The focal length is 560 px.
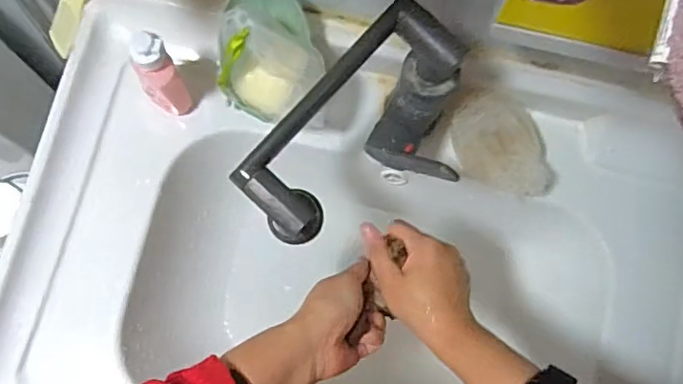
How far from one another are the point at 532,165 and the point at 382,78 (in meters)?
0.182

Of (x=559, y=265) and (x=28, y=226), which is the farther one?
(x=559, y=265)

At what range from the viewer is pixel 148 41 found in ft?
1.610

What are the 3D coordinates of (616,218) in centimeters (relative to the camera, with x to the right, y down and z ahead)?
(28.3, 3.0, 59.6)

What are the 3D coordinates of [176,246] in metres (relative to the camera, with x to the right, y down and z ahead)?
(-0.180, 0.060, 0.600)

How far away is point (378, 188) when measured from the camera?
633 mm

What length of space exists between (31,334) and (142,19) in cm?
33.6

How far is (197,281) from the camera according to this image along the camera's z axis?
0.619 meters

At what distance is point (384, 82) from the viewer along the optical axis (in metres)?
0.619

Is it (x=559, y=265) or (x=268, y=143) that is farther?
(x=559, y=265)

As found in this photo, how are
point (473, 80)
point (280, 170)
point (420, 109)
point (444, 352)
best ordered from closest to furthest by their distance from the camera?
1. point (444, 352)
2. point (420, 109)
3. point (473, 80)
4. point (280, 170)

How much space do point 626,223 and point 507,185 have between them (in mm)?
144

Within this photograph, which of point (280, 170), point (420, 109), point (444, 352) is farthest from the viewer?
point (280, 170)

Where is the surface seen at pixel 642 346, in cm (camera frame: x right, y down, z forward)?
(30.0, 15.7, 56.6)

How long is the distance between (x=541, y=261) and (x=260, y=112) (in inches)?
13.43

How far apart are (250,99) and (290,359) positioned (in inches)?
10.10

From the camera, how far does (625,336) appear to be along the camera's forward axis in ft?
1.865

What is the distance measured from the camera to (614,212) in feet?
1.955

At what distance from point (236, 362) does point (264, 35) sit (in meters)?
0.276

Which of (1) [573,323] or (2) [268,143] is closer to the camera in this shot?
(2) [268,143]

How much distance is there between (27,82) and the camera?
2.619ft

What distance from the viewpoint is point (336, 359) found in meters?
0.422

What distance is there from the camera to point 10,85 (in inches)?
30.26
